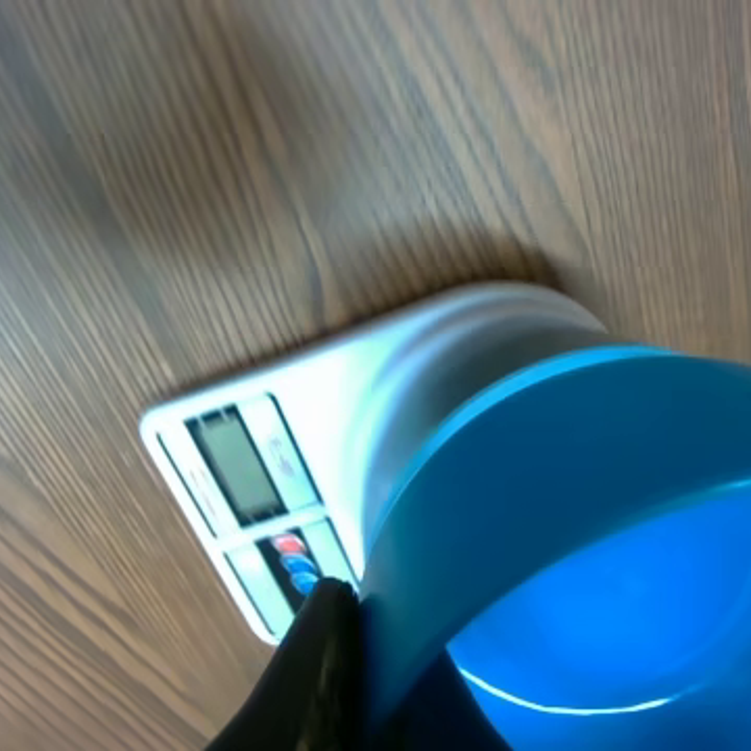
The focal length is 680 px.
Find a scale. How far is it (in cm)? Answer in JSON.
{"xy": [284, 447], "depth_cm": 30.6}
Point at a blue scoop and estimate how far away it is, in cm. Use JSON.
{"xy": [701, 566], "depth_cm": 10.3}
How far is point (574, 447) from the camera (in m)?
0.08
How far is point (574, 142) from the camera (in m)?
0.30
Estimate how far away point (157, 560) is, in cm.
33.8
